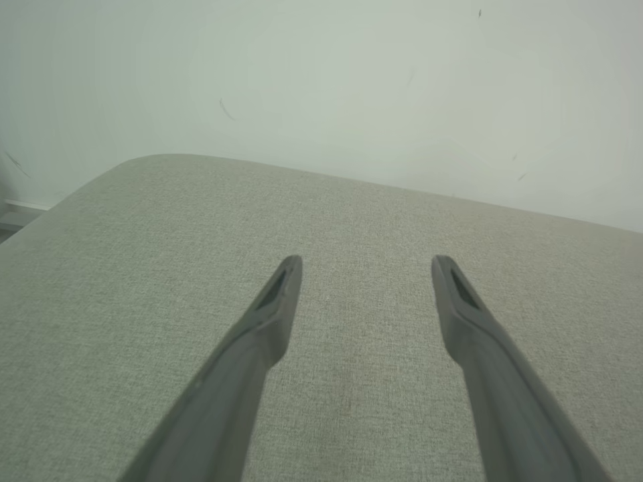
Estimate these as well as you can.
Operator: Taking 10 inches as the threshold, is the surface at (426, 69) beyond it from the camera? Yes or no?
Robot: Yes.
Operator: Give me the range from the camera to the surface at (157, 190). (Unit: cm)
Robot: Approximately 38.4 centimeters.
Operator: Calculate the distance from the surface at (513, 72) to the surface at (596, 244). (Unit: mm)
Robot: Close to 303 millimeters.
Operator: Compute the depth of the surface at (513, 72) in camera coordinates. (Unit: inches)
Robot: Its depth is about 19.2 inches.
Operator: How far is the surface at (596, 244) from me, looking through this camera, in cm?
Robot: That's 38.7 centimeters.
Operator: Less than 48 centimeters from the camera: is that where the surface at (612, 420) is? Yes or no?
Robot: Yes.
